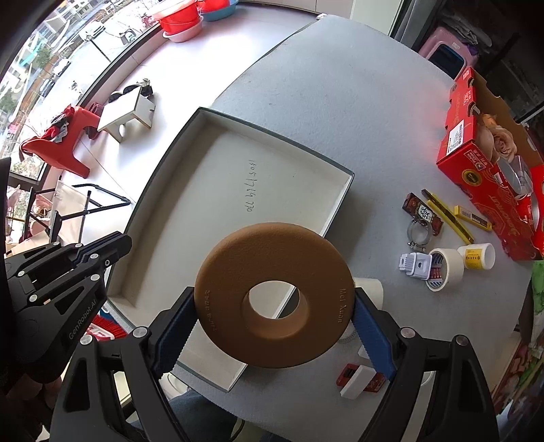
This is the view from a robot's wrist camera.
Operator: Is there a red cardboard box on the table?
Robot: Yes, there is a red cardboard box on the table.
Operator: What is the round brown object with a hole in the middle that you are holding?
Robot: A roll of tape
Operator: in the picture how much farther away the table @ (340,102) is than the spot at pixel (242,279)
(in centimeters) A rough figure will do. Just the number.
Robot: 15
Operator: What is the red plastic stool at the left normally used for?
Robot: It is normally used for sitting on.
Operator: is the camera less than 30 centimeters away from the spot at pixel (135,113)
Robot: no
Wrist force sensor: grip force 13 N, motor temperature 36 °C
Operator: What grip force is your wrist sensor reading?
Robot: 13 N
